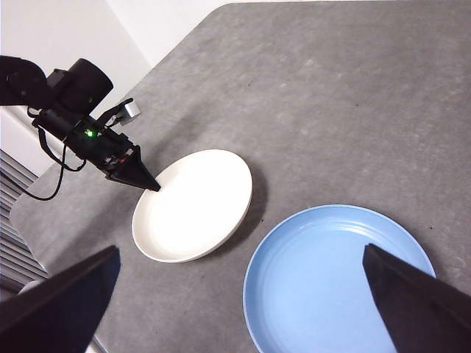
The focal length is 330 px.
**Question:** Which way should I jog the tool to line it up with the white plate @ (194, 207), left or right?
(A) left (B) right
**Answer:** (A) left

**Question:** How far forward must the end effector still travel before its fingertips draw even with the white plate @ (194, 207)?
(A) 35.1 cm (B) 74.2 cm
**Answer:** (A) 35.1 cm

**Question:** At what distance from the camera does the blue plate @ (338, 280) appear?
(A) 20.7 cm (B) 36.9 cm
**Answer:** (B) 36.9 cm

**Question:** To line the hand up with the blue plate @ (338, 280), how far left or right, and how far up or down?
(A) left: 10.7 cm, down: 17.0 cm (B) right: 10.7 cm, down: 17.0 cm (C) right: 10.7 cm, up: 17.0 cm (D) left: 10.7 cm, up: 17.0 cm
**Answer:** (B) right: 10.7 cm, down: 17.0 cm

